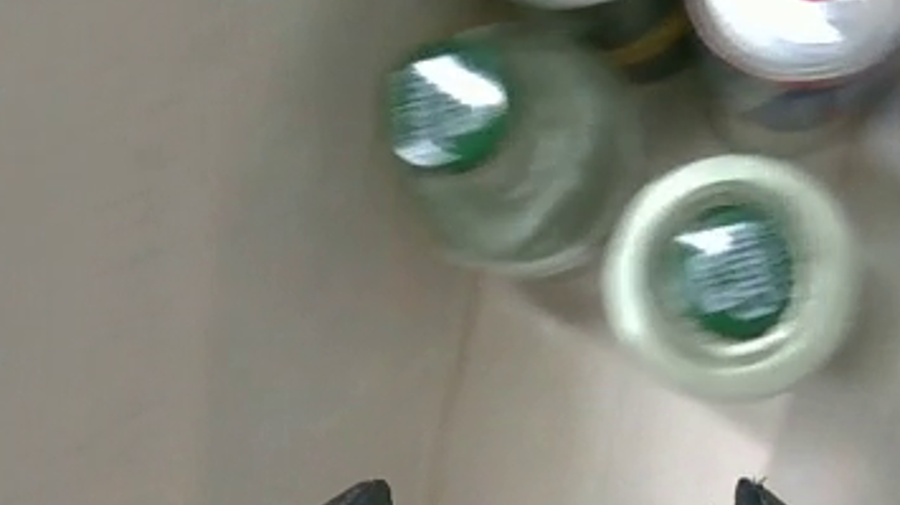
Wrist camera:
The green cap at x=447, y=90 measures 0.024 m across.
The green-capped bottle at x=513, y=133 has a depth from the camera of 0.203 m.
